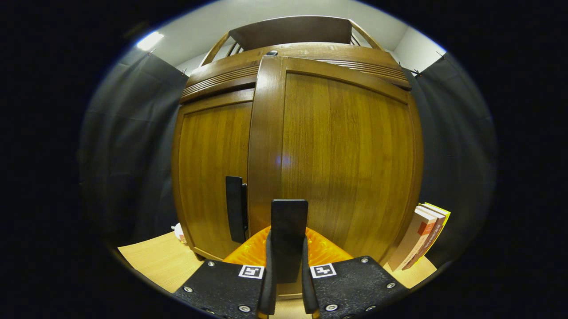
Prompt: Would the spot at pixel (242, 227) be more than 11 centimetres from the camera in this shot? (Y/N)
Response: Y

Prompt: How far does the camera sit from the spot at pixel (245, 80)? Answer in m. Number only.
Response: 0.249

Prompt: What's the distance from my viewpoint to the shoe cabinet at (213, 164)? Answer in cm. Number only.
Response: 27.3

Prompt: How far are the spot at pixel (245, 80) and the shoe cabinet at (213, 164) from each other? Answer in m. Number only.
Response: 0.217

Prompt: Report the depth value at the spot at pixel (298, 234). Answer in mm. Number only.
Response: 106

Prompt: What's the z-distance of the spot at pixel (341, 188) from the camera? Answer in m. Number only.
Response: 0.162

